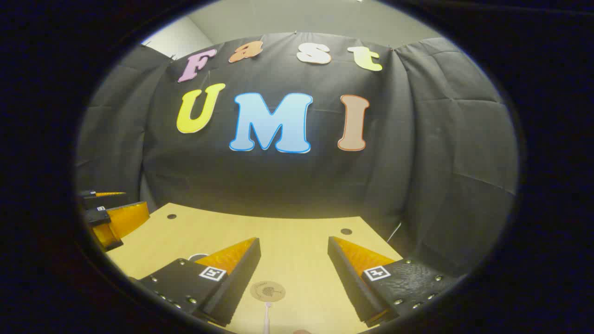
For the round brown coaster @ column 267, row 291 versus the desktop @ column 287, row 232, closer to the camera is the round brown coaster.
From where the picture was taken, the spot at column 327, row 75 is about 53 cm away.
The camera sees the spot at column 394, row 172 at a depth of 64 cm.
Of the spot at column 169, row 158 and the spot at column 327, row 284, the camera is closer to the spot at column 327, row 284.
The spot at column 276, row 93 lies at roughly 54 cm from the camera.
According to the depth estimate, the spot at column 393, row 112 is 57 cm from the camera.
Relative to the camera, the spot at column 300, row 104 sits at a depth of 55 cm.
